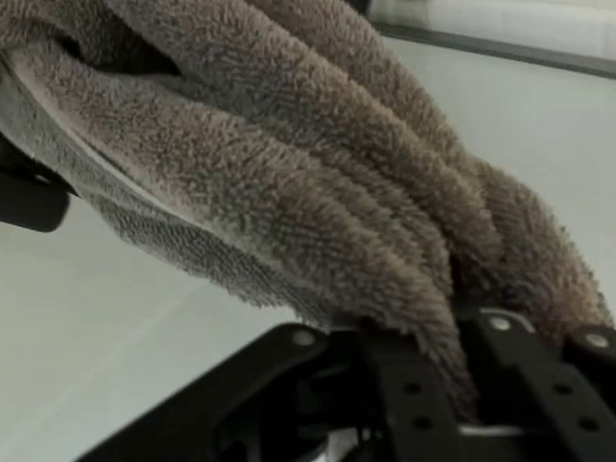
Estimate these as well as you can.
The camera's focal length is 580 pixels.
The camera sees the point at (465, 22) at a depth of 681 millimeters.
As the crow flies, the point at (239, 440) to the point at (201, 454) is 11 millimeters.
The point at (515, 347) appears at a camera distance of 117 millimeters.
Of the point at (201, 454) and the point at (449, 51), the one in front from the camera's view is the point at (201, 454).
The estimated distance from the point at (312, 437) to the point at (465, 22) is 655 millimeters.
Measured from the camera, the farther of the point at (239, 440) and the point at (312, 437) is the point at (312, 437).
